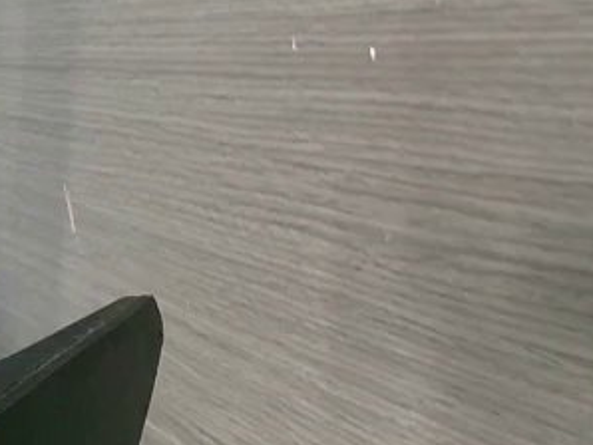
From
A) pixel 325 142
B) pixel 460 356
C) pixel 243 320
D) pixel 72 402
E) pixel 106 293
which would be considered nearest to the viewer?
pixel 72 402

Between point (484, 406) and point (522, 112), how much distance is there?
6.9 cm

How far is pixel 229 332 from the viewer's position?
26.1cm

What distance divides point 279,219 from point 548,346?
10.0 cm

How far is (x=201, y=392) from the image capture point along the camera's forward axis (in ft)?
0.906

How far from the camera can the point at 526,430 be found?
0.169 metres

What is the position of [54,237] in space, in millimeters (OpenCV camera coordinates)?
(-110, 7, 375)

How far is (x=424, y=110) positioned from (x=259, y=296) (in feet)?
0.285

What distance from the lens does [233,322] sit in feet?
0.854

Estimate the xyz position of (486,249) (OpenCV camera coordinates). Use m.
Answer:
(0.044, 0.006, 0.178)

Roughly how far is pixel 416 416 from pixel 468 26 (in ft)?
0.319

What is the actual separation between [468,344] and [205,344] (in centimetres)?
11.7

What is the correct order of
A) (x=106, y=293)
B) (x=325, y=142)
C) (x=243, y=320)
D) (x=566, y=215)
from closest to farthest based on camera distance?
1. (x=566, y=215)
2. (x=325, y=142)
3. (x=243, y=320)
4. (x=106, y=293)

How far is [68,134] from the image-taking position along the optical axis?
362 mm

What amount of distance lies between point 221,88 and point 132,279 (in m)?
0.093

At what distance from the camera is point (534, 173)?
16.8 centimetres

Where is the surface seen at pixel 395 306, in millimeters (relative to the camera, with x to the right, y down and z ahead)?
(26, 22, 202)

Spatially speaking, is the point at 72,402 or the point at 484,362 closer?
the point at 72,402

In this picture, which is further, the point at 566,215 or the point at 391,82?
the point at 391,82

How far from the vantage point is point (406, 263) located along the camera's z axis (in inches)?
7.81

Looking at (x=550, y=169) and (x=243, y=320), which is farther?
(x=243, y=320)

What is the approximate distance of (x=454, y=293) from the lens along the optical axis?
18.6 cm

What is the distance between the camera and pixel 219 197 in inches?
10.48
